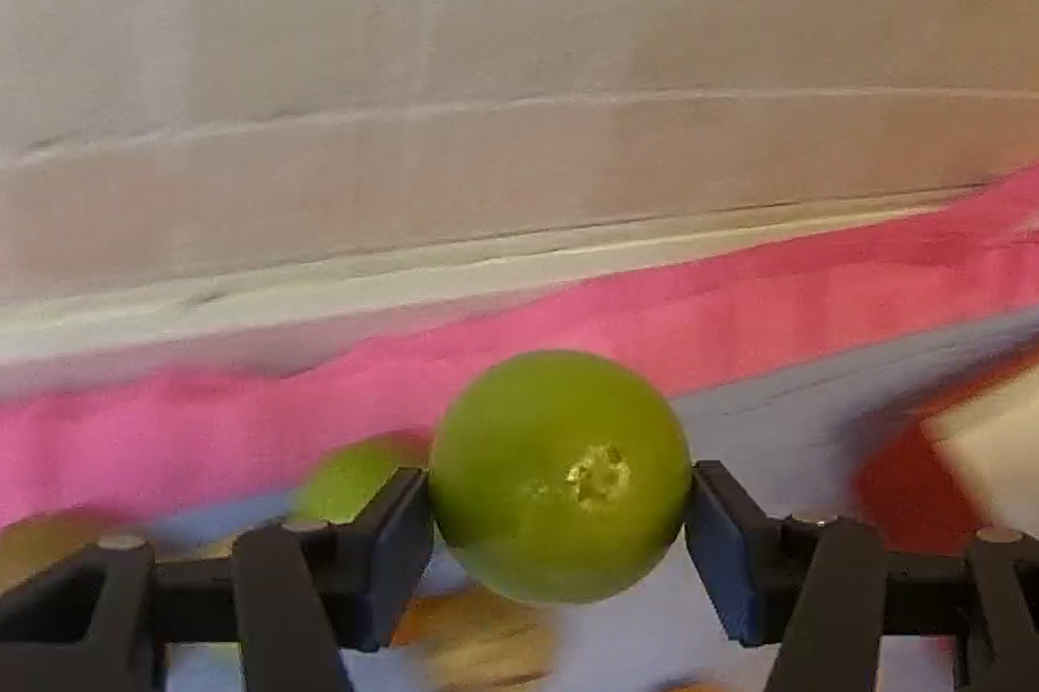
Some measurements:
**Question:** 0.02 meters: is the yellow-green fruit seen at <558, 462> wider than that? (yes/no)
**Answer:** yes

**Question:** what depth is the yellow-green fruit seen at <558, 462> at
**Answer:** About 4.9 inches.

